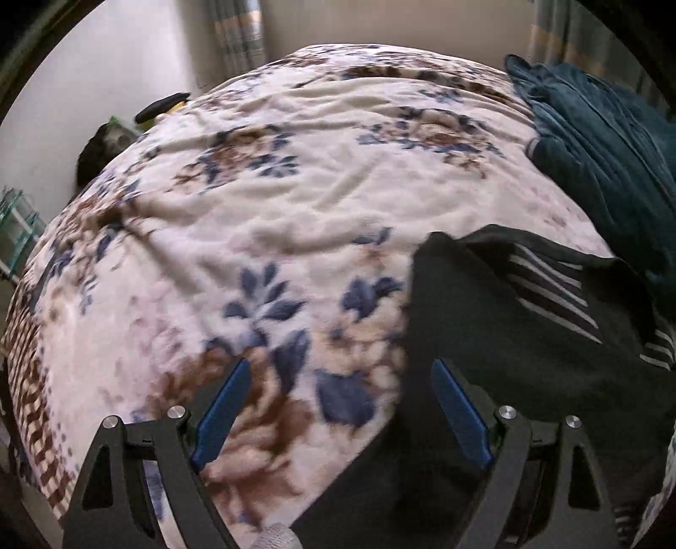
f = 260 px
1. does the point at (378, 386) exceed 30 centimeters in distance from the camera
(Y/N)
N
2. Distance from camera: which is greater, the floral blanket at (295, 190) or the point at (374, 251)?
floral blanket at (295, 190)
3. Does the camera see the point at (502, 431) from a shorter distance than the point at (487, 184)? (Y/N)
Y
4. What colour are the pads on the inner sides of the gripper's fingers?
Blue
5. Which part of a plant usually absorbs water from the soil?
The roots
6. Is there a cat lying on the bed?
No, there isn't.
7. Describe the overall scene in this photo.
A bed covered with a patterned blanket fills most of the view, with a dark garment with striped parts and a teal garment lying on it. Curtains and a pale wall are visible in the background. Two gripper fingers with blue pads reach in from the bottom edge.
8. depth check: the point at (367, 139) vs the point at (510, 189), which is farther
point at (367, 139)
